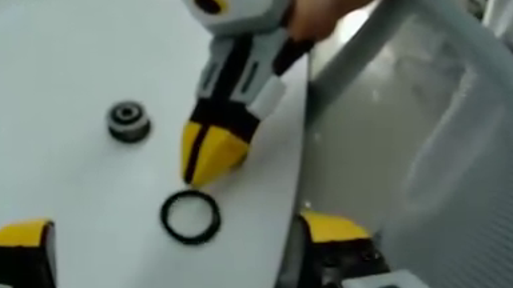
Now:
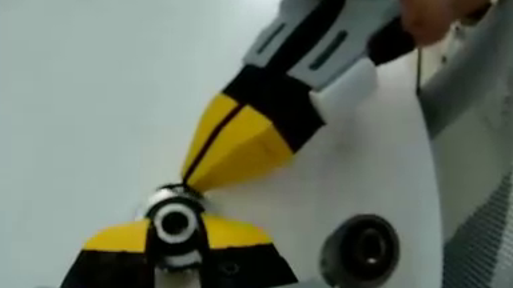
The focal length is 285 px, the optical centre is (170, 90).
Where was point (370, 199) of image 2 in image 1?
hidden
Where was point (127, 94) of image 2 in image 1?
[115, 66]
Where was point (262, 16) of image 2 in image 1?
hidden
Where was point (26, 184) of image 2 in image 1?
[50, 106]
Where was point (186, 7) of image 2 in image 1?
[160, 21]
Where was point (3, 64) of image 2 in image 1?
[33, 45]
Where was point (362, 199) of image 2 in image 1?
hidden
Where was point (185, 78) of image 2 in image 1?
[149, 60]
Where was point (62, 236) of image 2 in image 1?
[69, 128]
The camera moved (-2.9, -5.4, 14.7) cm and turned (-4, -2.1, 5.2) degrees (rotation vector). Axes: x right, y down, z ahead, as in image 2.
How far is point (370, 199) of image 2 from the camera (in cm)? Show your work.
Same point in image 1: hidden, so can't triangulate
Estimated depth ≈ 12.9 cm
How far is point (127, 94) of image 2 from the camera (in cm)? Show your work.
Same point in image 1: (115, 66)
Lens distortion: small
Corrected for the turn = (115, 66) rotated by (4, 2.1, -5.2) degrees = (123, 51)
Shift in y = 51 − 94 = -43 px
Pixels from centre = 51 − 90 = -39 px
Depth = (focal length × move down − pixels from centre × move ahead) ÷ shift = (285 × (-5.4) − (-39) × 14.7) ÷ (-43) = (-1539 − (-573.3)) ÷ (-43) = -965.7 ÷ (-43) = 22.5 cm
